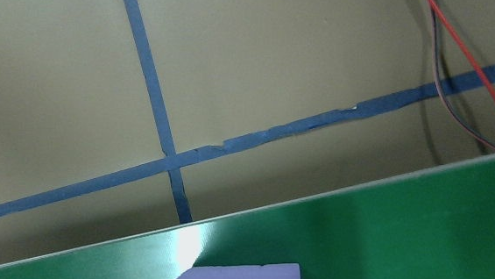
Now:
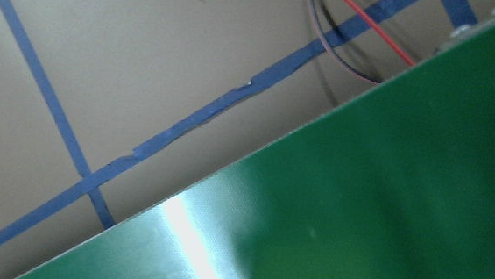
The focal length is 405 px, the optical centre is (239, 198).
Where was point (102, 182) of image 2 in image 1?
[185, 164]
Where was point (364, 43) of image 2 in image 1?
[472, 98]
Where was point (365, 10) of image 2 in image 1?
[482, 69]
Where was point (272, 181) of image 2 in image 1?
[390, 212]
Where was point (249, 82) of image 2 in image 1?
[354, 107]
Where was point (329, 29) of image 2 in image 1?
[443, 78]
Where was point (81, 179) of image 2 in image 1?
[163, 156]
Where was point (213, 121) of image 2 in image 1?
[310, 134]
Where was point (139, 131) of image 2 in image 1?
[234, 126]
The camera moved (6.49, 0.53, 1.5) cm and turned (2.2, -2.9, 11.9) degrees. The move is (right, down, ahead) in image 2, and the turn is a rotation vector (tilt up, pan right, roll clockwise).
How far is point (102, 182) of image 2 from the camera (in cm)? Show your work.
Match in image 1: (185, 164)
Lens distortion: small
Without the rotation = (185, 164) rotated by (-2.2, 2.9, -11.9) degrees = (201, 189)
Shift in x = 201 - 102 = 99 px
Pixels from centre = 201 - 239 = -38 px
Depth = (focal length * move right - pixels from centre * move ahead) / shift = (405 * 6.49 - (-38) * 1.5) / 99 = (2628.45 - (-57)) / 99 = 2685.45 / 99 = 27.1 cm
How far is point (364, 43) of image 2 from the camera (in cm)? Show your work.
Match in image 1: (472, 98)
Lens distortion: small
Without the rotation = (472, 98) rotated by (-2.2, 2.9, -11.9) degrees = (472, 63)
Shift in x = 472 - 364 = 108 px
Pixels from centre = 472 - 239 = 233 px
Depth = (focal length * move right - pixels from centre * move ahead) / shift = (405 * 6.49 - 233 * 1.5) / 108 = (2628.45 - 349.5) / 108 = 2278.95 / 108 = 21.1 cm
